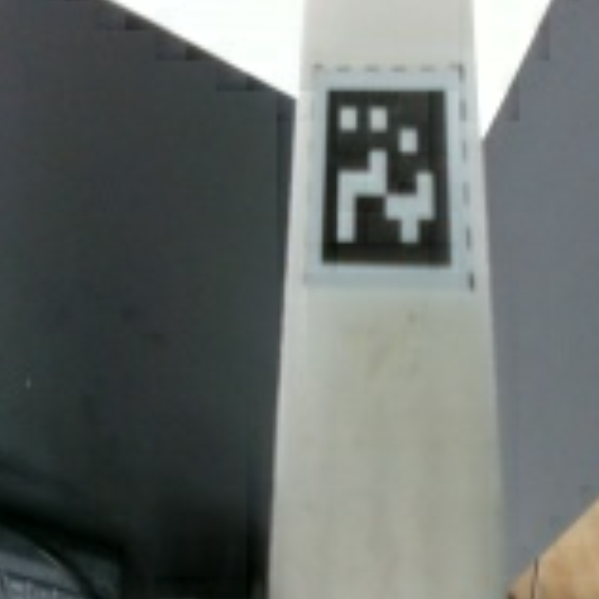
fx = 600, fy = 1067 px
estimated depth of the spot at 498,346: 276 mm
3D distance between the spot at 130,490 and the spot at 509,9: 320 mm
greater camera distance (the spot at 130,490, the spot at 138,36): the spot at 130,490
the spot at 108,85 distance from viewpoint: 225 mm
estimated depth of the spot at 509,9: 153 mm
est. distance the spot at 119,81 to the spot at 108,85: 5 mm
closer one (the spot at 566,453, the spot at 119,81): the spot at 119,81
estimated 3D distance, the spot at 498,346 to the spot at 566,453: 76 mm
